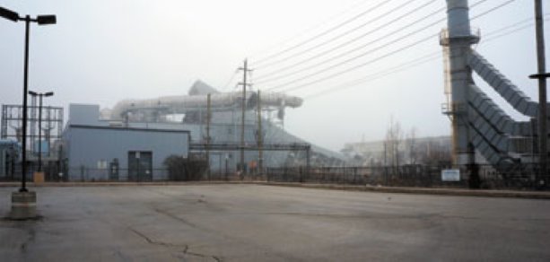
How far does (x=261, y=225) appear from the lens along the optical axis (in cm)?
1352

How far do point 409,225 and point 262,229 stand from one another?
3.71 meters

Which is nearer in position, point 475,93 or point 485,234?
point 485,234

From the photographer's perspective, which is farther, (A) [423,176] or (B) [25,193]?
(A) [423,176]

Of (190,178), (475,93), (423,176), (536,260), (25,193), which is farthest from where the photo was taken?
(190,178)

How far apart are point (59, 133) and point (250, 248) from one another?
69.6 metres

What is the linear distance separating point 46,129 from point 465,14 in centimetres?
5622

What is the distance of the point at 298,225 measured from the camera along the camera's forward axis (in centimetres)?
1340

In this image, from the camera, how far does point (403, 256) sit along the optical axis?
8.66 m

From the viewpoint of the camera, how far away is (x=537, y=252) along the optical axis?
8781mm

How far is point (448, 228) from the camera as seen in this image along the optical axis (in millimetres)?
12234

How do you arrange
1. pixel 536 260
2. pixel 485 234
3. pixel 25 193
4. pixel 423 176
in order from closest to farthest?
pixel 536 260
pixel 485 234
pixel 25 193
pixel 423 176

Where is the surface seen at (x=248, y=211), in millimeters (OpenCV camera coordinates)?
(-943, 2815, 18000)

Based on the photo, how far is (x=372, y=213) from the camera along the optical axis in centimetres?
1638

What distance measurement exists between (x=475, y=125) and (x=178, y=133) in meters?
33.3

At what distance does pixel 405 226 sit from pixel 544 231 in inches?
120

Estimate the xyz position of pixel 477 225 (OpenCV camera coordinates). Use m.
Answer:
(5.02, 2.34, 12.70)

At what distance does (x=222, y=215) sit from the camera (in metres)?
16.4

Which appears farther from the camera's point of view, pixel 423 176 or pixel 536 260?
pixel 423 176

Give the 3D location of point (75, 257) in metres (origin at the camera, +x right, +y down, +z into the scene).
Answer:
(-3.51, 2.22, 9.04)

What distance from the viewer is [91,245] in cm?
1034

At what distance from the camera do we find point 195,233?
12.1 meters

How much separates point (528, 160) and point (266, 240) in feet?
115
